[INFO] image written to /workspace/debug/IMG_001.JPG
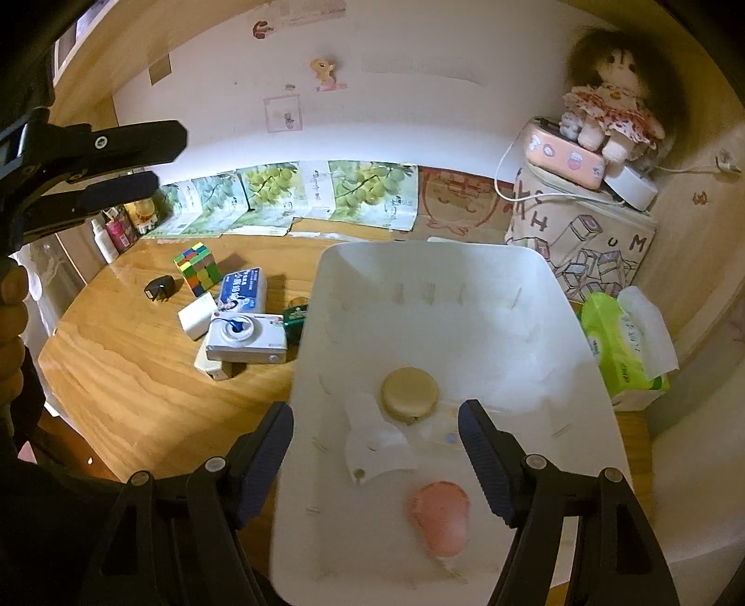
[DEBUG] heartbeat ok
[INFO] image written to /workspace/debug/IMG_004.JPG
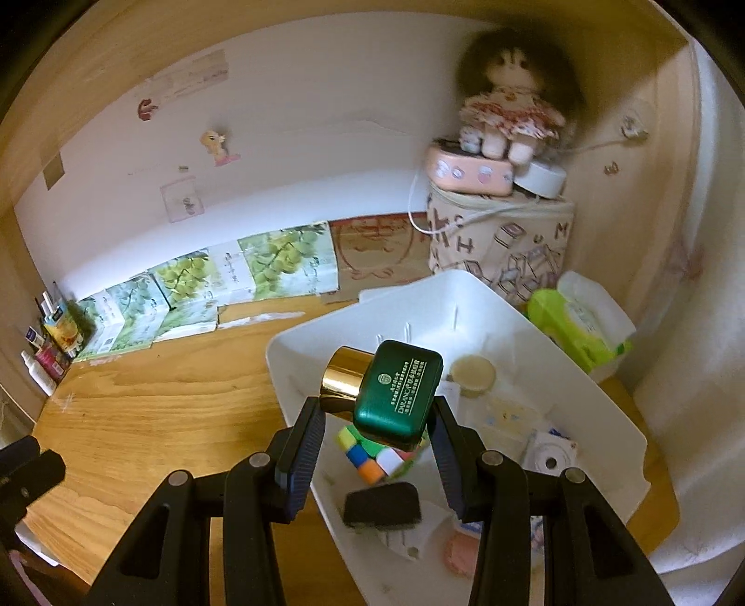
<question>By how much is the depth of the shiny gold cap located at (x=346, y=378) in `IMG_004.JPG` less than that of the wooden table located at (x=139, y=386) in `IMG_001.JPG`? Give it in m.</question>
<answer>0.177 m</answer>
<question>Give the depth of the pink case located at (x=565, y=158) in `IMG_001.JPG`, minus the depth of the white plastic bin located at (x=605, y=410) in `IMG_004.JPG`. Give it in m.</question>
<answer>0.056 m</answer>
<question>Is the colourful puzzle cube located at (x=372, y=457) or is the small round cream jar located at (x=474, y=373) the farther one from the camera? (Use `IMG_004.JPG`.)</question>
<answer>the small round cream jar</answer>
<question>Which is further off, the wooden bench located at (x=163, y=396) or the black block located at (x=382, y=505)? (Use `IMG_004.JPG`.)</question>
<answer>the wooden bench</answer>
